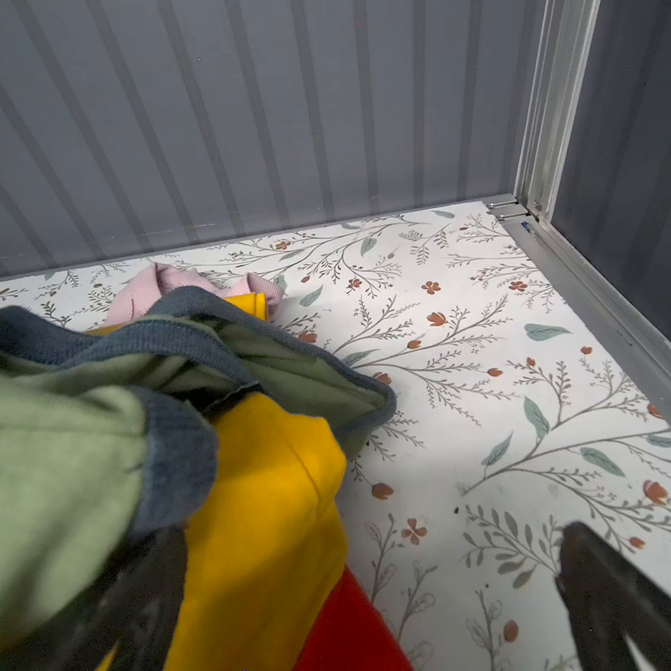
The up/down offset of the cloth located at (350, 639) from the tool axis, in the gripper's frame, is seven centimetres down.
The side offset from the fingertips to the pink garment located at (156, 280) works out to nineteen centimetres to the left.
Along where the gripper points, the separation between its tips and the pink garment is twenty-six centimetres.
